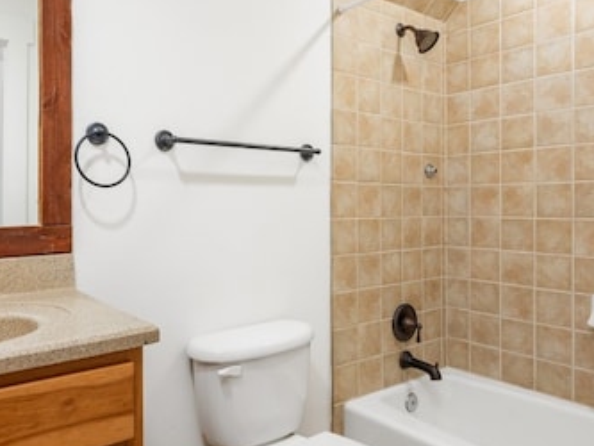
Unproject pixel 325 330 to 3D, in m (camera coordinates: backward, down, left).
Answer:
(-2.06, 0.44, -0.11)

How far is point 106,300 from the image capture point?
1475 mm

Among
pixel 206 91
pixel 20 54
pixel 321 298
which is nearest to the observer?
pixel 20 54

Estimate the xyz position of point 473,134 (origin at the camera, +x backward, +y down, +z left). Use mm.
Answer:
(-2364, -418, -816)

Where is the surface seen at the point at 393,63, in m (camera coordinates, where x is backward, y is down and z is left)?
(-2.22, -0.72, -0.42)

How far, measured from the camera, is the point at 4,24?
131 cm

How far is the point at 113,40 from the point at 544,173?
177 cm

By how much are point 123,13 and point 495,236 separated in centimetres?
180

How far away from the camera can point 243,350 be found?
1.55 m

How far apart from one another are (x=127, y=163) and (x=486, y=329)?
5.83 feet

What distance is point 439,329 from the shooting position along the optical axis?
250cm

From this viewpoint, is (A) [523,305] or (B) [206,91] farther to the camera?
(A) [523,305]

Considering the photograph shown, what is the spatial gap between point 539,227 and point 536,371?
62 centimetres

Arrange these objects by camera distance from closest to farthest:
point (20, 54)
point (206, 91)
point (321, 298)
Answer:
point (20, 54) < point (206, 91) < point (321, 298)

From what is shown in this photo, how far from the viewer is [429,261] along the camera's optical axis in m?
2.44

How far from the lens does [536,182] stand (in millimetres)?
2169

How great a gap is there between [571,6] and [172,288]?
1.91 m

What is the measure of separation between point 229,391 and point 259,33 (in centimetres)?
125

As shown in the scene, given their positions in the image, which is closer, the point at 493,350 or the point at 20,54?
the point at 20,54

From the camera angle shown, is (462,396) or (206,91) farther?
(462,396)

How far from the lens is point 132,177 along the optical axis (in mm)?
1512

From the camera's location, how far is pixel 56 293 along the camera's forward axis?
1.34 m

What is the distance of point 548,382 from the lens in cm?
217
